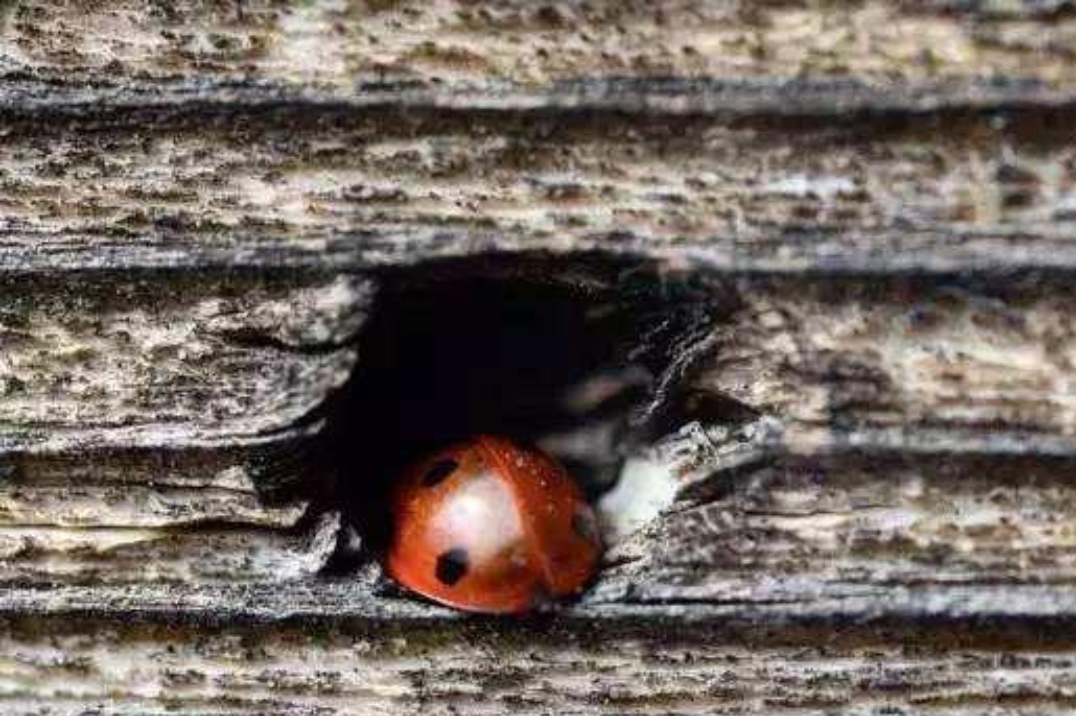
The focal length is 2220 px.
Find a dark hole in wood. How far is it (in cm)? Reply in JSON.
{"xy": [512, 368], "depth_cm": 6.1}
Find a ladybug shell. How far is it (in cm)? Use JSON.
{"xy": [492, 529], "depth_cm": 6.1}
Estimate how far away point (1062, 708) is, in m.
0.056
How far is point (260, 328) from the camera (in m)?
0.054
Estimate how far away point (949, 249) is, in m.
0.053
